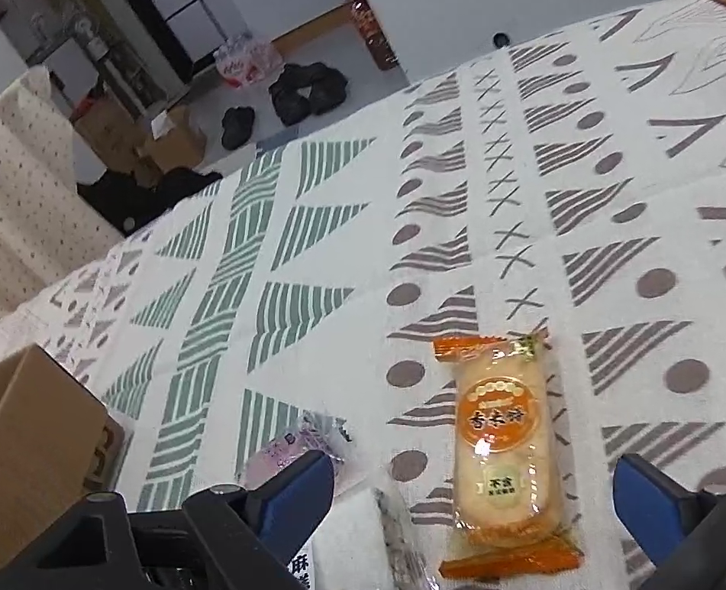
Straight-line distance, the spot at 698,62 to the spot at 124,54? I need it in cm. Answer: ~329.4 cm
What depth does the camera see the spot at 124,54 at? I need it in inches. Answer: ~113.3 in
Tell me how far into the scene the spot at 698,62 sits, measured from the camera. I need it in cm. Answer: ~28.4 cm
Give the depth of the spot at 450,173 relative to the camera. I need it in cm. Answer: ~35.0 cm
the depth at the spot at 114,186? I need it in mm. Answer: ~1513 mm
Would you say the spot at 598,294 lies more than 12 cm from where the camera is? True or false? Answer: true
